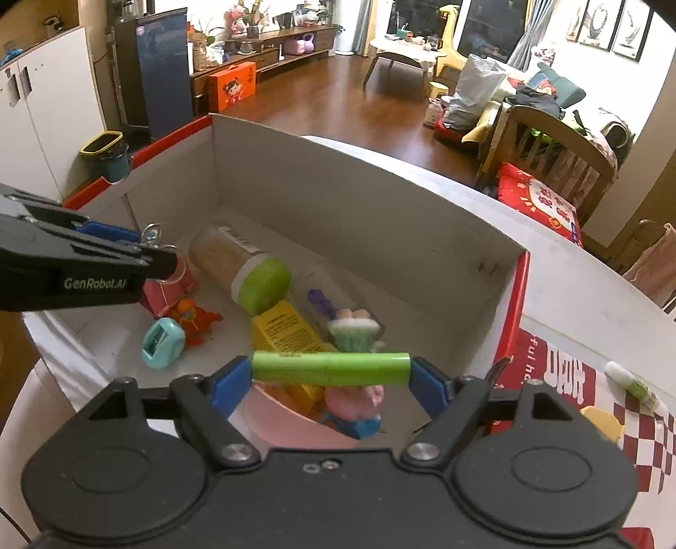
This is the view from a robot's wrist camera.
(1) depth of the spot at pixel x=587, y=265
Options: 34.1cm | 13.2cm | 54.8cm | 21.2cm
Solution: 34.1cm
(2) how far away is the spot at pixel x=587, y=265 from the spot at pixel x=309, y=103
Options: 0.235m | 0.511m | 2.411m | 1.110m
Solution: 2.411m
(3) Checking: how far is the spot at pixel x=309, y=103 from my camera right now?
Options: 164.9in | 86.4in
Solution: 86.4in
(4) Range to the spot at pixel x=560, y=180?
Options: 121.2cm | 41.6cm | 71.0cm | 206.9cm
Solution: 121.2cm
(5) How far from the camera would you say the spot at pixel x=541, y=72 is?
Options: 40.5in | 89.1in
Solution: 89.1in
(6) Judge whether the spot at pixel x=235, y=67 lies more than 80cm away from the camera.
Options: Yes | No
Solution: Yes
